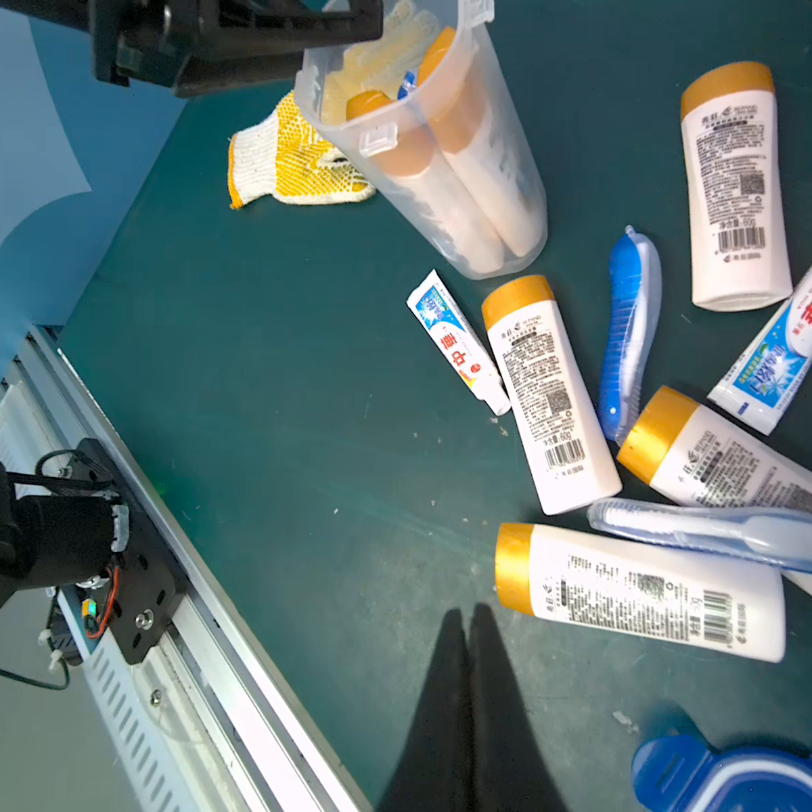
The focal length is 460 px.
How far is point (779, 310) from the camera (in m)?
0.216
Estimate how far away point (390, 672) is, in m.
0.263
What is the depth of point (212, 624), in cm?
32.8
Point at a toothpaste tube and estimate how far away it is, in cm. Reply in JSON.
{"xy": [432, 306], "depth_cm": 29.8}
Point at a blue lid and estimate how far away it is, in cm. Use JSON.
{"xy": [752, 779], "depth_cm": 18.3}
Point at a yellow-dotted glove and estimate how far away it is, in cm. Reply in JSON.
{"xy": [283, 162], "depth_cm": 40.0}
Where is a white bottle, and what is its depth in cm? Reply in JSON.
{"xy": [572, 469], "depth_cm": 22.3}
